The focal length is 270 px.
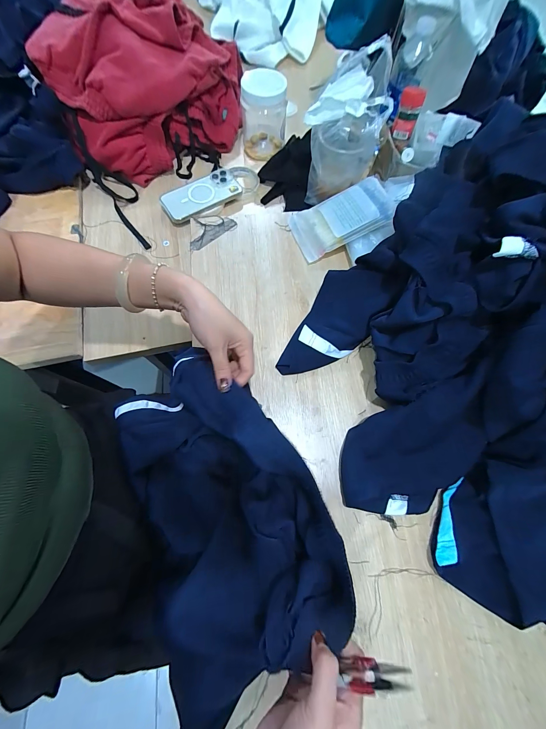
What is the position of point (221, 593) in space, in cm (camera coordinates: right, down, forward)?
(-5.8, 25.7, 30.7)

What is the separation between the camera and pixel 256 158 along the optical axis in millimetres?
637

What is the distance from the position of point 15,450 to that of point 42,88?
722mm

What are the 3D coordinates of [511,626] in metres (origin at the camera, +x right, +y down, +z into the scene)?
(0.287, 0.315, 0.329)

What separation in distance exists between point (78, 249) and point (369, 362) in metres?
0.421

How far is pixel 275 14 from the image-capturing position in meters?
0.716

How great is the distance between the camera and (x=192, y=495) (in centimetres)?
35.4

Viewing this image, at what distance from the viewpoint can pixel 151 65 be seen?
0.523 m

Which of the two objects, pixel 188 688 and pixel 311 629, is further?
pixel 188 688

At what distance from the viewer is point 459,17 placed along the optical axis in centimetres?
47.5

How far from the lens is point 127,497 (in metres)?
0.337

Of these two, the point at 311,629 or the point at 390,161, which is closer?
the point at 311,629

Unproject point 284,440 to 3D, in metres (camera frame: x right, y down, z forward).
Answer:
(0.013, 0.088, 0.315)

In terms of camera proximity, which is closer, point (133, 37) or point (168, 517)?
point (168, 517)

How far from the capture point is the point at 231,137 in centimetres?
62.9

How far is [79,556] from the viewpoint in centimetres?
29.4

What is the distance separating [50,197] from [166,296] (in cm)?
50.6

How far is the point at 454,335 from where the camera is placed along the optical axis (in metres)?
0.337

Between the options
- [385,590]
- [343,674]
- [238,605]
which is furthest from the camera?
[385,590]

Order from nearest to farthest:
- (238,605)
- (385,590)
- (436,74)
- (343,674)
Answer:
(343,674), (238,605), (385,590), (436,74)

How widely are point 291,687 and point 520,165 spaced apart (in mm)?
573

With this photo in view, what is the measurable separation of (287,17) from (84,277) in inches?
38.00

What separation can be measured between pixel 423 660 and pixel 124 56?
103.1 cm
